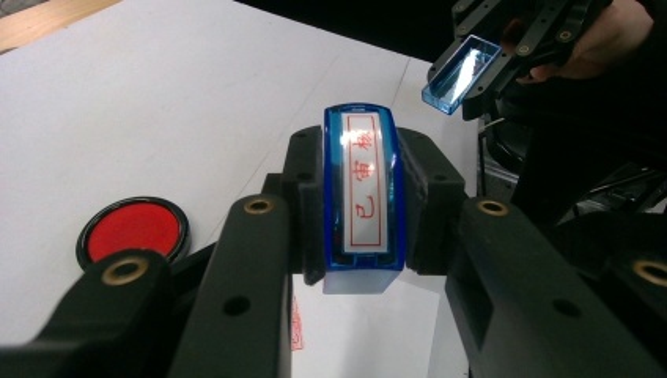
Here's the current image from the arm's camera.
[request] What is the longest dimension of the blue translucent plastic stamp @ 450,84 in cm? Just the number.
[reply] 5.2
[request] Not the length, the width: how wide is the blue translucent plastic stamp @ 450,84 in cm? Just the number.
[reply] 2.3
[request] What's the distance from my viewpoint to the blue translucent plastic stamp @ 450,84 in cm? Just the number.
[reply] 21.2
